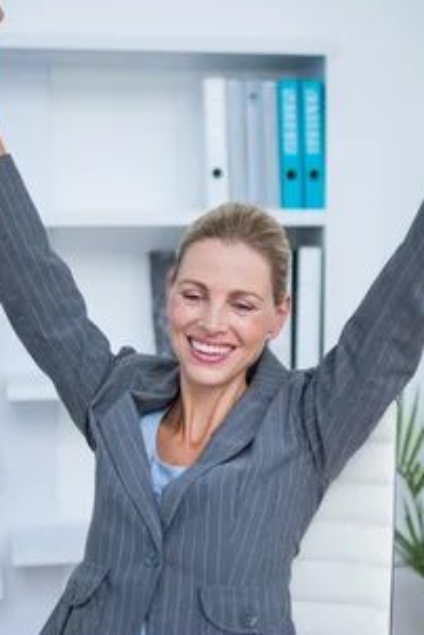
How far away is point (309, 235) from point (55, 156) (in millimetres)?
723

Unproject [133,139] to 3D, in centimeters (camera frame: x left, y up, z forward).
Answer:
(21, 48, 327)

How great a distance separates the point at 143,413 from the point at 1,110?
1.63 metres

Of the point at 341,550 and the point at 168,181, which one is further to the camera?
the point at 168,181

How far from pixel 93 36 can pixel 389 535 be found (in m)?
1.75

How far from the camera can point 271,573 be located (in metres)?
1.56

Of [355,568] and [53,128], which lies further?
[53,128]

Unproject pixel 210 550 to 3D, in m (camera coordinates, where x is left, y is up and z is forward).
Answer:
(0.00, -0.31, 1.53)

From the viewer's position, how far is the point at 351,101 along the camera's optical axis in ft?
11.1

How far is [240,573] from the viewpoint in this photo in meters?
1.53

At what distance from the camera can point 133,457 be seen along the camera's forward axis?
1606mm

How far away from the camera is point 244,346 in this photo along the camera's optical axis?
5.65ft

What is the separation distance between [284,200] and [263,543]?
5.15ft

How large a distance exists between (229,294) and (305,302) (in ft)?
4.24

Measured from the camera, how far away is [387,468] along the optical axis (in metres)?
1.63

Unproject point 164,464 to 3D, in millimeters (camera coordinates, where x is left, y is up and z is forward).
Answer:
(69, -215, 1707)

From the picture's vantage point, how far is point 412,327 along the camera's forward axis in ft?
5.10

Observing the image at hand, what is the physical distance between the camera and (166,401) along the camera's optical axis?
1.78 m

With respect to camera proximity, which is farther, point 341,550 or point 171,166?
point 171,166

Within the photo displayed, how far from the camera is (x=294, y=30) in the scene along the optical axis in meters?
3.36

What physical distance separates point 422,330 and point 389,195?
1873 millimetres
